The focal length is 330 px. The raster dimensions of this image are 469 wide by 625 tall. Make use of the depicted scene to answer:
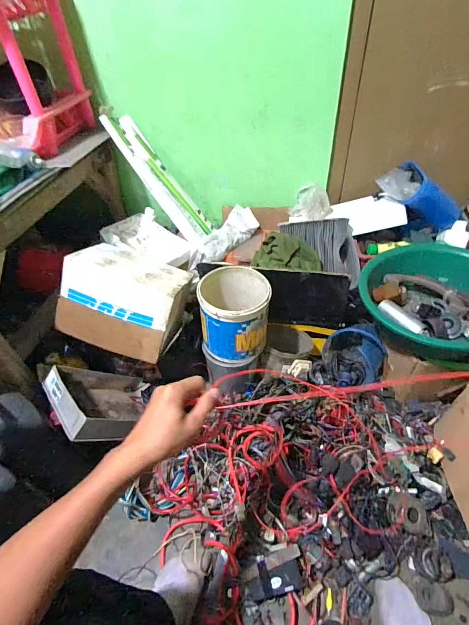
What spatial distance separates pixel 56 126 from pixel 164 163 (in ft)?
1.03

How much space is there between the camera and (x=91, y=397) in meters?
0.85

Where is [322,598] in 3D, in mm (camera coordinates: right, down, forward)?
(172, 561, 643)

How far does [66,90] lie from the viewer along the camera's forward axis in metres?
0.98

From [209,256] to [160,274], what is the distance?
0.830 ft

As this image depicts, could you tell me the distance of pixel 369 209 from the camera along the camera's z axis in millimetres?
997

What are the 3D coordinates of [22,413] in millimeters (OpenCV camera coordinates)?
(-432, 206, 668)

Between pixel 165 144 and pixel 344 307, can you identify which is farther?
pixel 165 144

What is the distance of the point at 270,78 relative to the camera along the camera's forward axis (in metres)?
0.89

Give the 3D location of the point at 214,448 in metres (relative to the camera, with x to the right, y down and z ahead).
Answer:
(-0.048, 0.329, 0.793)

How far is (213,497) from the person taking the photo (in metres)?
0.77

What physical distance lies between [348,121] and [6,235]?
94.0 centimetres

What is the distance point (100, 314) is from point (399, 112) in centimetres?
99.2

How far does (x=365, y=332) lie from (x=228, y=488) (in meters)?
0.55

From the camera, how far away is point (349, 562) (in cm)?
66.5

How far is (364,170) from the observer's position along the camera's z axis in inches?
41.08

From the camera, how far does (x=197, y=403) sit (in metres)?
0.41

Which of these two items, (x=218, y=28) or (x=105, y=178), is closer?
(x=218, y=28)

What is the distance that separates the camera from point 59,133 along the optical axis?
0.87 metres

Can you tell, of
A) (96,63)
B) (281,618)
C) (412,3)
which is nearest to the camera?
(281,618)

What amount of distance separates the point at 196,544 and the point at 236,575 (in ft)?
0.32

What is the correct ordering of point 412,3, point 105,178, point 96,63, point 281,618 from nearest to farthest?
point 281,618 → point 412,3 → point 96,63 → point 105,178

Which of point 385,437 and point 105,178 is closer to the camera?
point 385,437
